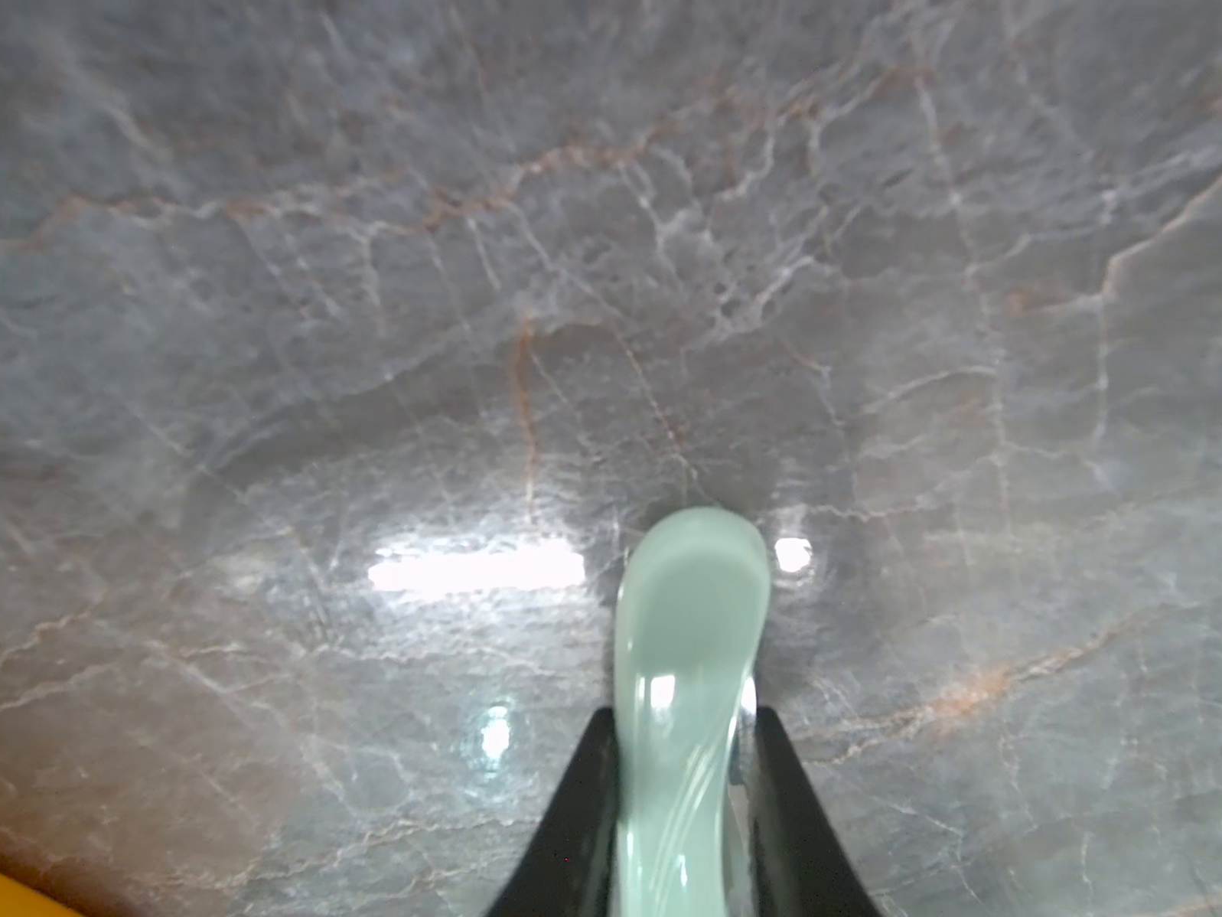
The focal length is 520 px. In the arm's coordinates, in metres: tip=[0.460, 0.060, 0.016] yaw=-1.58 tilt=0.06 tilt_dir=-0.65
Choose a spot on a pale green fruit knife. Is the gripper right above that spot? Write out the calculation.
Pale green fruit knife: pixel (687, 634)
Spot straight below the gripper: (680, 739)
Error right in the image ≈ 0.001 m
Error up in the image ≈ 0.026 m
Image right, in the arm's axes = (cos(yaw), sin(yaw)) = (cos(-1.58), sin(-1.58)) = (-0.009, -1.000)
Image up, in the arm's axes = (-sin(yaw), cos(yaw)) = (1.000, -0.009)
Move = error right * image right + error up * image up = 0.001 * (-0.009, -1.000) + 0.026 * (1.000, -0.009) = (0.026, -0.001) m
Goal = tip + move = (0.460, 0.060) + (0.026, -0.001) = (0.486, 0.059) m
Distance to move = sqrt(0.026^2 + (-0.001)^2) = 0.026 m
Lined up (within 0.02 m)? 0.026 >= 0.02, so no
